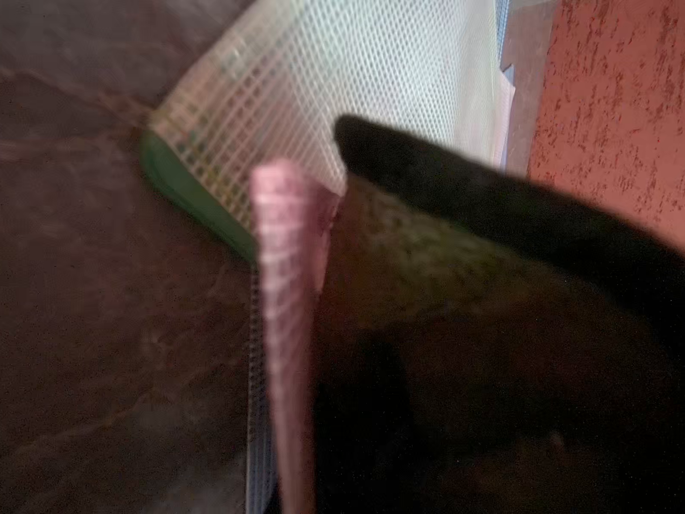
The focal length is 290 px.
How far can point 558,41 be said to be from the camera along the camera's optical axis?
0.578m

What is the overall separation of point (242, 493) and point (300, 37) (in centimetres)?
12.7

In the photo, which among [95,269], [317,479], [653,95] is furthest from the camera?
[653,95]

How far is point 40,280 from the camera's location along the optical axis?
4.3cm

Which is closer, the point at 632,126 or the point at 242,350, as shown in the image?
the point at 242,350

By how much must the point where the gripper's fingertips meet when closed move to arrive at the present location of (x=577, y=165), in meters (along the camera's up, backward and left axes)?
(0.213, -0.494, -0.450)

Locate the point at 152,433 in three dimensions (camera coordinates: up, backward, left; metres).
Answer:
(-0.039, -0.063, 0.044)

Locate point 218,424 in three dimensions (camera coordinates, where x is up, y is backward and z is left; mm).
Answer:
(-44, -78, 35)

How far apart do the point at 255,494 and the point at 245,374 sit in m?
0.044

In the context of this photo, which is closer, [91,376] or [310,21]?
[91,376]

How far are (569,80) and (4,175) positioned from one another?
2.545 feet

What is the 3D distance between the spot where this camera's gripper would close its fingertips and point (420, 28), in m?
0.146

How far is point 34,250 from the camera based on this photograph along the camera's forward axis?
0.042m

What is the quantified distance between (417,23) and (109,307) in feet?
0.460

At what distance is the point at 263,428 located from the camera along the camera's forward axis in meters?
0.093

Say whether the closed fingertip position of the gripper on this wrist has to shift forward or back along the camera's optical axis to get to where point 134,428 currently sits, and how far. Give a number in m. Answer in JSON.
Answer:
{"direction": "back", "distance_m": 0.036}

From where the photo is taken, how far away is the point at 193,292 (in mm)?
66

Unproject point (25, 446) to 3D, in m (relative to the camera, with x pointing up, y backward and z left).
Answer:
(-0.031, -0.045, 0.055)

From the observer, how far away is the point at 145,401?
0.061 m

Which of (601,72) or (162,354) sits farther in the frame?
(601,72)

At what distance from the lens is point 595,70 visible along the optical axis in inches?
21.93

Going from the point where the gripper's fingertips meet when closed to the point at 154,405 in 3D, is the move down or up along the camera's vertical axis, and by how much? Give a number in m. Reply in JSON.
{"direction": "up", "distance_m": 0.018}

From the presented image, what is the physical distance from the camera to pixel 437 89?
0.476 ft

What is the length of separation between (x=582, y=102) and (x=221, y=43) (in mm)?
728

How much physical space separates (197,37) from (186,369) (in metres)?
0.071

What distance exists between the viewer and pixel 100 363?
0.172 ft

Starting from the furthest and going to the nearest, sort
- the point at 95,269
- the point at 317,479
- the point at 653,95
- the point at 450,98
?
the point at 653,95 → the point at 450,98 → the point at 317,479 → the point at 95,269
